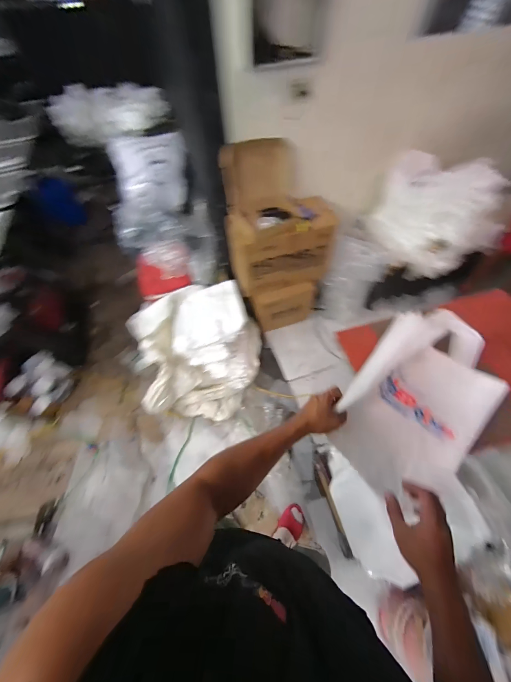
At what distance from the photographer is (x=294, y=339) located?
1614 mm

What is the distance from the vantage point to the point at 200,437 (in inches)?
59.53

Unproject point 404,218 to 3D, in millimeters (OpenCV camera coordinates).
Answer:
(827, -678, 1393)

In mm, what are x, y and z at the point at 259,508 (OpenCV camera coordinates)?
(22, 870, 1304)

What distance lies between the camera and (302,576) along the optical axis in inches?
21.73

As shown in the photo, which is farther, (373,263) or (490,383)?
(373,263)

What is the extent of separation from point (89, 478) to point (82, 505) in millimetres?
129

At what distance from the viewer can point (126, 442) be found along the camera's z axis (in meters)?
1.442

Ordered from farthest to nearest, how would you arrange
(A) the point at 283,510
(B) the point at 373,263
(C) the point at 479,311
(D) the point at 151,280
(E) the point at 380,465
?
(D) the point at 151,280, (B) the point at 373,263, (A) the point at 283,510, (C) the point at 479,311, (E) the point at 380,465

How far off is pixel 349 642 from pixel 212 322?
52.12 inches

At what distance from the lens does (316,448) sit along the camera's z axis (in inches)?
53.16

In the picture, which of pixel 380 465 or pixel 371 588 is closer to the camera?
pixel 380 465

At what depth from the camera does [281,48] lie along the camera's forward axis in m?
0.926

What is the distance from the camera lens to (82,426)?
1.560m

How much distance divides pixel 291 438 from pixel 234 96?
1225 mm

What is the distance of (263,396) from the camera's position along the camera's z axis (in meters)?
1.567

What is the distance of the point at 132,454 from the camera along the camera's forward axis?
1443 mm

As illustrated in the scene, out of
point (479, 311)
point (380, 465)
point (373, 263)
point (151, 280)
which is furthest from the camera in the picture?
point (151, 280)

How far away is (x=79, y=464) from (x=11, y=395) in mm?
589

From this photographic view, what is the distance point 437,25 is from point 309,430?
214.9 cm

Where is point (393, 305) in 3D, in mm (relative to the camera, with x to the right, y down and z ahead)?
(940, -242, 1702)

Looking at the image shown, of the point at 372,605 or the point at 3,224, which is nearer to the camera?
the point at 372,605

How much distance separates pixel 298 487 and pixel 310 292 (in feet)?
3.744
